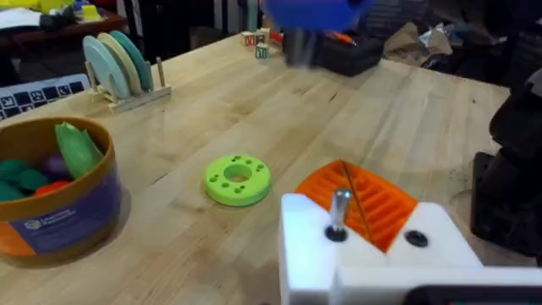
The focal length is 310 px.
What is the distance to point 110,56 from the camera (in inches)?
19.69

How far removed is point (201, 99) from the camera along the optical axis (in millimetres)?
615

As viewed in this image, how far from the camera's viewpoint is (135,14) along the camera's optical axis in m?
2.434

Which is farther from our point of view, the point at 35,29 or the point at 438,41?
the point at 438,41

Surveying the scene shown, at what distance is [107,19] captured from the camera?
4.485 feet

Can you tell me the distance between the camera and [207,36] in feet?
7.911

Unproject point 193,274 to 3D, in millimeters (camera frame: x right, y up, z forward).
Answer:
(-75, -119, 310)

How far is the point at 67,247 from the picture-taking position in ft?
0.970

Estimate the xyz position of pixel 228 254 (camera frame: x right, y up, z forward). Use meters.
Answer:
(-0.043, -0.106, 0.331)

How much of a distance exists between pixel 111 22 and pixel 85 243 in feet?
4.437

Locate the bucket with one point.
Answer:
[51,199]

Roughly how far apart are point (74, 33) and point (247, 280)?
1377mm

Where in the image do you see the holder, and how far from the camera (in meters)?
(123, 102), 0.552 meters

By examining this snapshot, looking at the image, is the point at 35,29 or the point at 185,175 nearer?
the point at 185,175

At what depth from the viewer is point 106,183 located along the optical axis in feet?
0.987

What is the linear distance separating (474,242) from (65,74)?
1.579 meters

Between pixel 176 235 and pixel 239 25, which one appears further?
pixel 239 25

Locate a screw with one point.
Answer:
(340, 211)

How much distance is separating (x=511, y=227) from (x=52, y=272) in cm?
51.3

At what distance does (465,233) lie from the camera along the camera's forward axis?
381 millimetres
